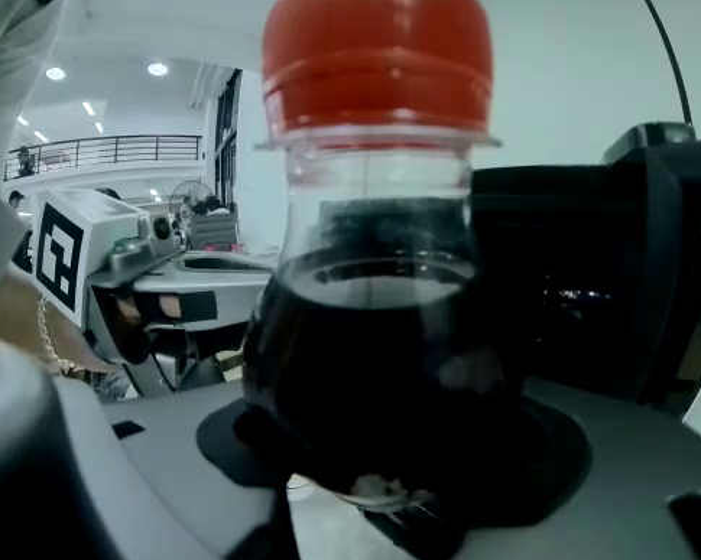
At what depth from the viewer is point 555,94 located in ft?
1.541

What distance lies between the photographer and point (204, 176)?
5.344m

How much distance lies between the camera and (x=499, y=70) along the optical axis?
59.6cm

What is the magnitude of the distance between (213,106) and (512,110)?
739.5 centimetres

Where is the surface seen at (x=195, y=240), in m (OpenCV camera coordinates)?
(-1.478, -0.346, 1.888)

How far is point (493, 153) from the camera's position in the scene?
2.524 ft

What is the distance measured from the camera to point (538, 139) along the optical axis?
1.972 feet

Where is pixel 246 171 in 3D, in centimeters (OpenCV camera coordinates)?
(-133.0, -131.8, 245.3)

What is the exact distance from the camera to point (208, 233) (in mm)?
1965

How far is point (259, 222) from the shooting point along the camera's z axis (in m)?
2.380

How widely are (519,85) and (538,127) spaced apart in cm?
22.5

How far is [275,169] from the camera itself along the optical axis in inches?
74.43

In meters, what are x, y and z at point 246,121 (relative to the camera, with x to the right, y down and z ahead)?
(-1.375, -1.930, 2.268)

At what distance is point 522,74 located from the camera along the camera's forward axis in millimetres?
532
